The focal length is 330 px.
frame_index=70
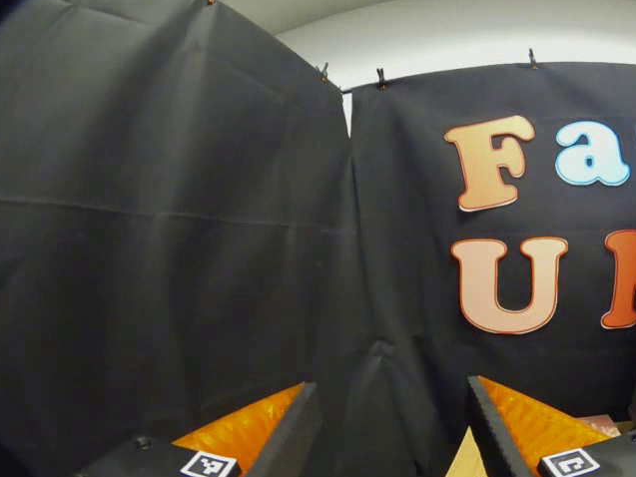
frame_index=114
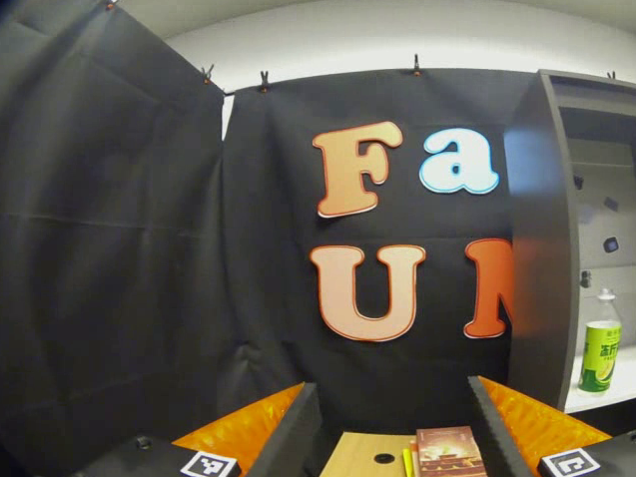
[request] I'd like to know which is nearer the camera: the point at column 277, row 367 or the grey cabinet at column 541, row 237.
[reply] the grey cabinet at column 541, row 237
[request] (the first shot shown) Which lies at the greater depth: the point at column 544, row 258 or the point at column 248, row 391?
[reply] the point at column 544, row 258
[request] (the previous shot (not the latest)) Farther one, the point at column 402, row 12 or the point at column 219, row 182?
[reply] the point at column 402, row 12
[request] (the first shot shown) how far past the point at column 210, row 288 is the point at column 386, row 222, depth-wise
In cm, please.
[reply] ~49 centimetres
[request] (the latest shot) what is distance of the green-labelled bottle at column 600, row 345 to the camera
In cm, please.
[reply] ~32 centimetres
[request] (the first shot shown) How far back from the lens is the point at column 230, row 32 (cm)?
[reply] ~57 centimetres
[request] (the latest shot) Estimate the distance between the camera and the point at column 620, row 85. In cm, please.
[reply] ~32 centimetres
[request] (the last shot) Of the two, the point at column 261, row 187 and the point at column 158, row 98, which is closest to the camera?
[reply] the point at column 158, row 98
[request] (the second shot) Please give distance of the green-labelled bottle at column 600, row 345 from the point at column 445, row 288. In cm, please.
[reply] ~51 centimetres
